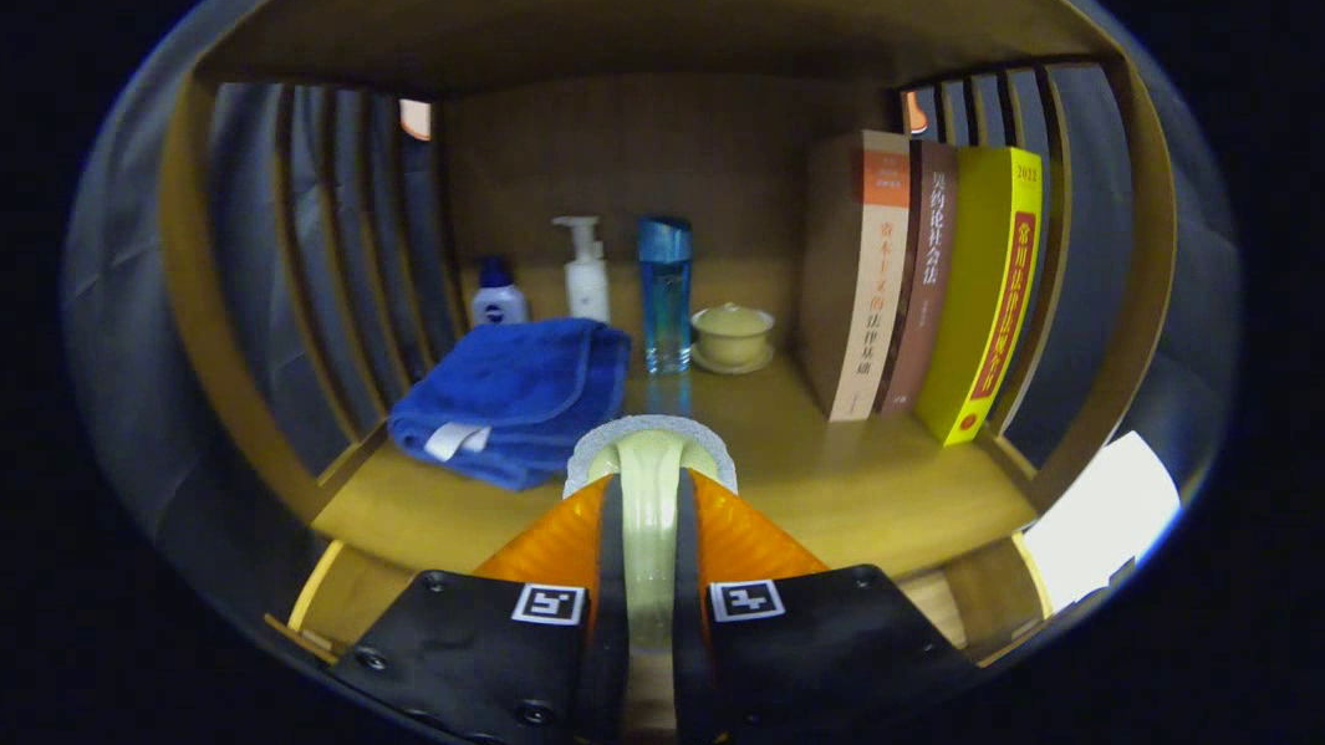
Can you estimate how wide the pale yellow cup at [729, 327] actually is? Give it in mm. Somewhere near 82 millimeters.
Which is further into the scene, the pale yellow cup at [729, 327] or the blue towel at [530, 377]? The pale yellow cup is farther.
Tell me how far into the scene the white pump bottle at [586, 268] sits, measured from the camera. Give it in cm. Estimated at 44.0 centimeters.
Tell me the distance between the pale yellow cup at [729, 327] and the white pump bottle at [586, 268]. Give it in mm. It's about 170 millimeters.
